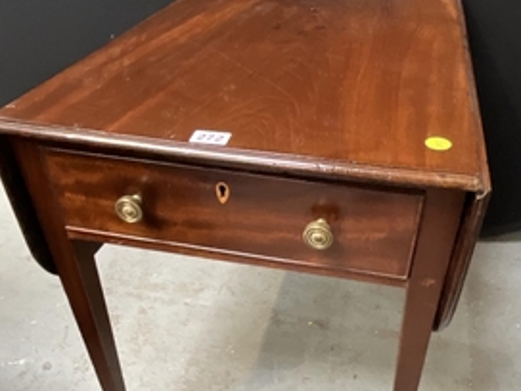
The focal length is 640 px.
What's the spatial distance between the spot at 37,148 and the drawer front at pixel 236,211?
Answer: 24.8cm.
The spot at 317,186 to the spot at 299,225, how far?
Answer: 5.9cm.
Please tell me the depth of the drawer front at pixel 236,211 as seen from the camera.
Answer: 77.2cm.
